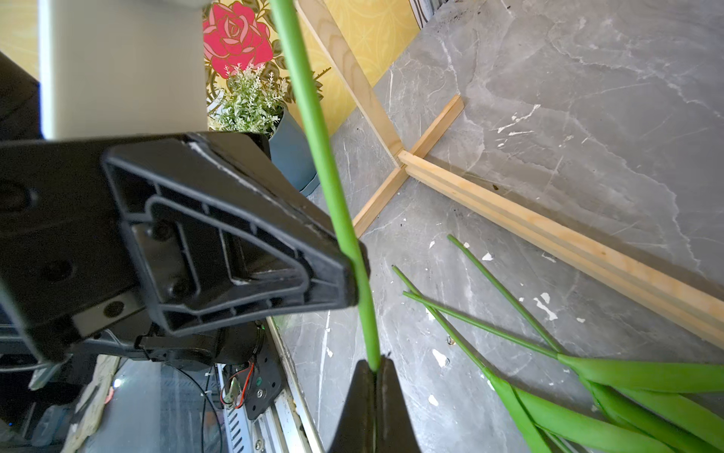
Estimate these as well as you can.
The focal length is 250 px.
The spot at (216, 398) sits 400 millimeters from the camera.
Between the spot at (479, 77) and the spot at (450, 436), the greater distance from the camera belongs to the spot at (479, 77).
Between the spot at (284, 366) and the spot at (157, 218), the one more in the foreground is the spot at (157, 218).
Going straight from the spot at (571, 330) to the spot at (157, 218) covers 307 millimeters.
